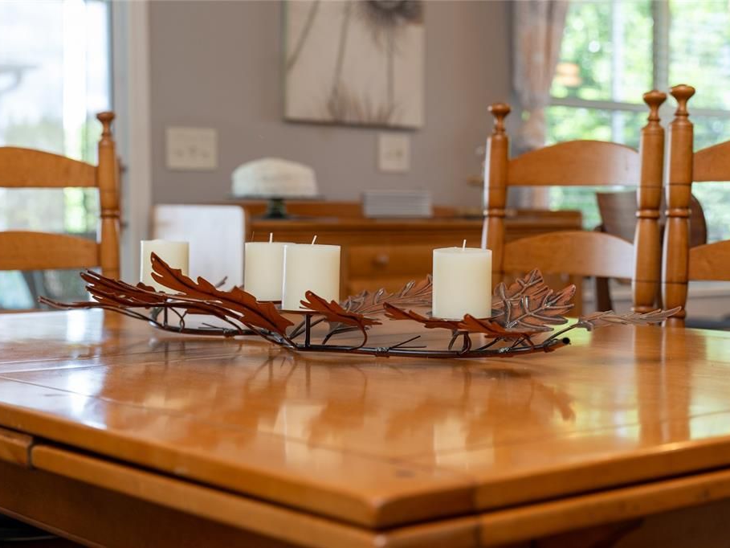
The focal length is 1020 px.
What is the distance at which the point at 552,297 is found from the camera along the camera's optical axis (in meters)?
1.09

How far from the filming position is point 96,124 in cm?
329

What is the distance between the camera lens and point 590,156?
1.83m

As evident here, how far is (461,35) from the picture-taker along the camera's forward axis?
4008 millimetres

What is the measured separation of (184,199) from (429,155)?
104 centimetres

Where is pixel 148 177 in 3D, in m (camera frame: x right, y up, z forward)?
(-0.69, 0.31, 3.28)

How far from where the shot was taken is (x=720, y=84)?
509 centimetres

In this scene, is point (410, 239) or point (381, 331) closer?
point (381, 331)

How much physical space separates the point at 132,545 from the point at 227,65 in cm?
283

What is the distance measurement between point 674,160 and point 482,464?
3.98 feet

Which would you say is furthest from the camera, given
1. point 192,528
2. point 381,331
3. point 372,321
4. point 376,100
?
point 376,100

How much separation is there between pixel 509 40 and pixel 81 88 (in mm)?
1795

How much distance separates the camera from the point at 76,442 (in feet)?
2.36

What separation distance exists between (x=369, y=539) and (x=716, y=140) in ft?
16.2

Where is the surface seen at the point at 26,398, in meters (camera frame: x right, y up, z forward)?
(-0.28, -0.10, 0.83)

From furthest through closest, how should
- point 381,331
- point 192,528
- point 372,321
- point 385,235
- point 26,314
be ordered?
point 385,235 > point 26,314 > point 381,331 > point 372,321 > point 192,528

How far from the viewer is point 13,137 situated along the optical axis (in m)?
3.15

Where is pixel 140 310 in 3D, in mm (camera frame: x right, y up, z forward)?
(-359, -59, 1634)

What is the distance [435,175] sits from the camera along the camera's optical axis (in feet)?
13.0

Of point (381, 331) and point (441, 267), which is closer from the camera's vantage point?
point (441, 267)

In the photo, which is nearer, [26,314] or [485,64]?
[26,314]

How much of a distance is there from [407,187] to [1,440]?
3.16 metres

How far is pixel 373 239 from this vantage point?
10.1 ft
